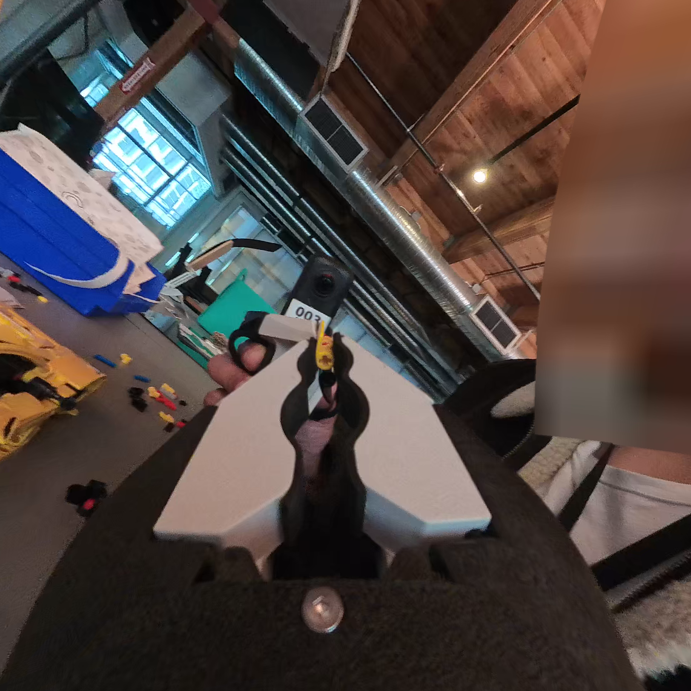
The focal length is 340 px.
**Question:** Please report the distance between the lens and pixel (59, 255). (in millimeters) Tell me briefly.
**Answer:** 443 millimetres.

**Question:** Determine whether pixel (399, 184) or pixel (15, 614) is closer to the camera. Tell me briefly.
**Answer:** Pixel (15, 614), it seems.

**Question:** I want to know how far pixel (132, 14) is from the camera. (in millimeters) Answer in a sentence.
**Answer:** Its depth is about 4574 millimetres.

